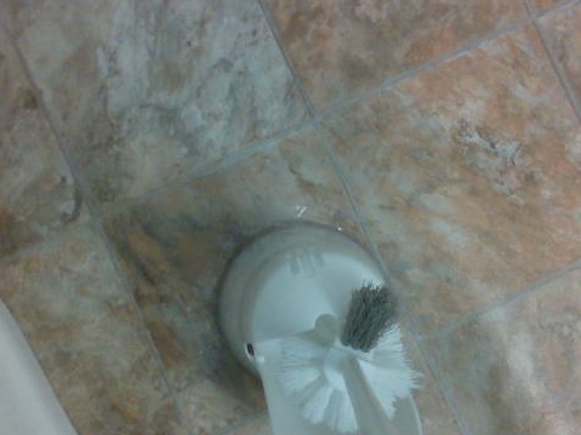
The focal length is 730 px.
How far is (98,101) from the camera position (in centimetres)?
59.9

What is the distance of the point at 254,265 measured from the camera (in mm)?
536

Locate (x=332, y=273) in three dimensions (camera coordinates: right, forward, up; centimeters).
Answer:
(2.5, 42.7, -3.3)

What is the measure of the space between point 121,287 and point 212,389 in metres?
0.11

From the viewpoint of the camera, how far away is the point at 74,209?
1.945 ft

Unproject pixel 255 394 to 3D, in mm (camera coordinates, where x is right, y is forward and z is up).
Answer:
(-28, 590, -143)

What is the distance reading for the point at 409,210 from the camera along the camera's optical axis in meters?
0.60

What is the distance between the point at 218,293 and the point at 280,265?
0.17 m

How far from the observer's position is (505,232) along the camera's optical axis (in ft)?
1.98

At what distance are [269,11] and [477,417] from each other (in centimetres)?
36.9

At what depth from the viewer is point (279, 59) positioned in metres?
0.60

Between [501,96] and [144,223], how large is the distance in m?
0.31

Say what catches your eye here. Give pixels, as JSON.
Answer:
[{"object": "toilet brush", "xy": [347, 371]}]

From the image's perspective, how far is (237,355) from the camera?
590 mm

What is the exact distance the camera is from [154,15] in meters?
0.60
